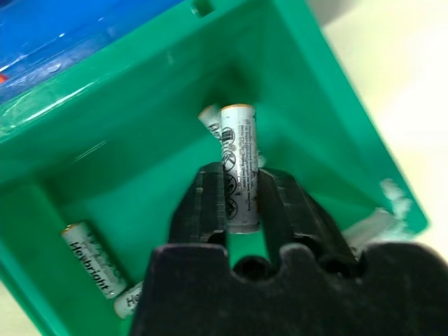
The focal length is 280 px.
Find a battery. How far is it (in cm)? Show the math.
Position in the image: (238, 133)
Edges: (236, 104), (245, 233)
Apparent size = √((245 - 236)² + (233 - 104)²) = 129 px
Real size ≈ 4.9 cm
Distance from the camera = focal length · real size / apparent size = 280 · 4.9 / 129 = 10.6 cm
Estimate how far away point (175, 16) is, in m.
0.09
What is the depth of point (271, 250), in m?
0.08
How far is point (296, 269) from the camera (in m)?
0.06
